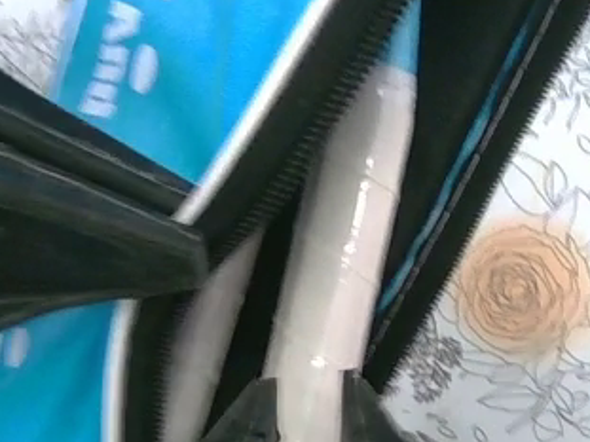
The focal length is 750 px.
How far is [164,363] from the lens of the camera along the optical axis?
0.505 feet

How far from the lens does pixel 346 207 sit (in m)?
0.15

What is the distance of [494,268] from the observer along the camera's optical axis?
9.00 inches

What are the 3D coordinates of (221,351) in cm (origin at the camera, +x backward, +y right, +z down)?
(-16.5, -1.7, 2.9)

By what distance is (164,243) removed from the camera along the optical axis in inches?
5.17

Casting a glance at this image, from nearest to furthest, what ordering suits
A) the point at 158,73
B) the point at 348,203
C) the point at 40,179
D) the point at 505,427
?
the point at 40,179
the point at 348,203
the point at 158,73
the point at 505,427

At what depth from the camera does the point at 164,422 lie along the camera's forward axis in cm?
15.7

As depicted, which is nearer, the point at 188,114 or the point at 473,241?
the point at 188,114

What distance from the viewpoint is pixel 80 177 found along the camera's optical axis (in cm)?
12.8

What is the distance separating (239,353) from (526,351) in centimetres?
9.9

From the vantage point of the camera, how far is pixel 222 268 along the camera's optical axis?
154 millimetres

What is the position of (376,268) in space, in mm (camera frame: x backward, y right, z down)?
(-153, 17, 10)

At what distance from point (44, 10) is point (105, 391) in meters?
0.20

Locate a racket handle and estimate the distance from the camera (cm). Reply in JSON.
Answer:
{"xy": [325, 380], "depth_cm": 15.0}

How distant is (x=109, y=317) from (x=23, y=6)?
19.0cm

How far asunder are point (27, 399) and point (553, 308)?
15.0 cm

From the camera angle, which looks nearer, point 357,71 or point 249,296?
point 357,71

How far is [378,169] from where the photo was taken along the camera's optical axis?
0.15m
